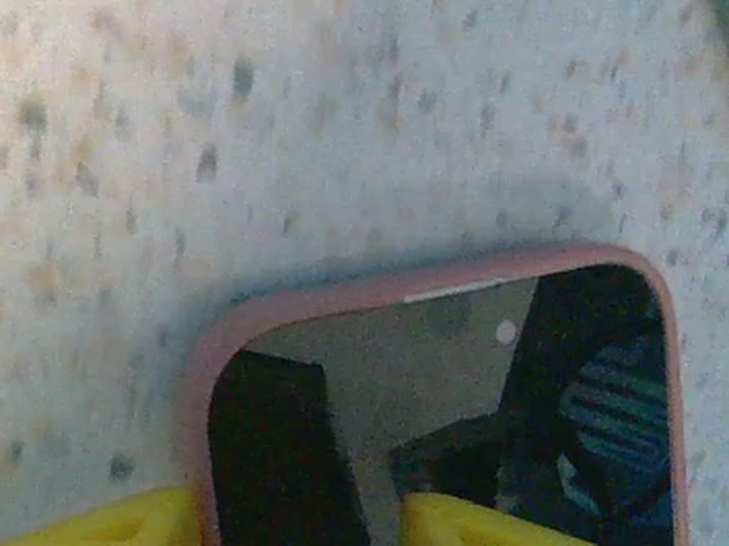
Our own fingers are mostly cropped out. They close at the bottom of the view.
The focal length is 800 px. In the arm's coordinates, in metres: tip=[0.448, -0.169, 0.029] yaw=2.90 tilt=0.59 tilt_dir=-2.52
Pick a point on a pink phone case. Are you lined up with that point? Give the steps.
Pink phone case: at (196, 406)
Where the gripper would land: (276, 513)
Error right in the picture ~ -0.011 m
Error up in the picture ~ 0.014 m
Picture right, in the arm's axes = (cos(yaw), sin(yaw)) = (cos(2.90), sin(2.90)) = (-0.971, 0.239)
Picture up, in the arm's axes = (-sin(yaw), cos(yaw)) = (-0.239, -0.971)
Move = error right * picture right + error up * picture up = -0.011 * (-0.971, 0.239) + 0.014 * (-0.239, -0.971) = (0.007, -0.016) m
New position = tip + move = (0.448, -0.169) + (0.007, -0.016) = (0.455, -0.185) m
Distance to move = sqrt(0.007**2 + (-0.016)**2) = 0.017 m
Lined up (within 0.02 m)? 0.017 < 0.02, so yes
